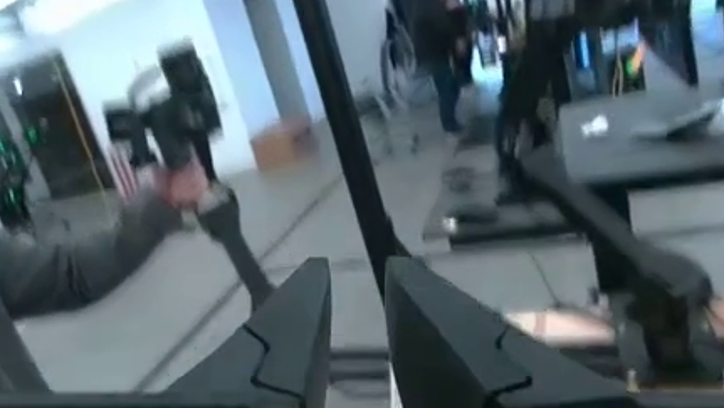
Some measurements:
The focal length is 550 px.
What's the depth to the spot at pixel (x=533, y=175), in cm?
It's about 84.5cm away.
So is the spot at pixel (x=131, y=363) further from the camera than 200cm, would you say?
yes
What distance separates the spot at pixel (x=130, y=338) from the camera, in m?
The camera is 2.639m from the spot at pixel (x=130, y=338).
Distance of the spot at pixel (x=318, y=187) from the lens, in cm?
396.2cm, roughly.
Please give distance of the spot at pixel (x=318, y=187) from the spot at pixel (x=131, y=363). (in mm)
~1908mm
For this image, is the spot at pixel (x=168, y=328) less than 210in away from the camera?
yes
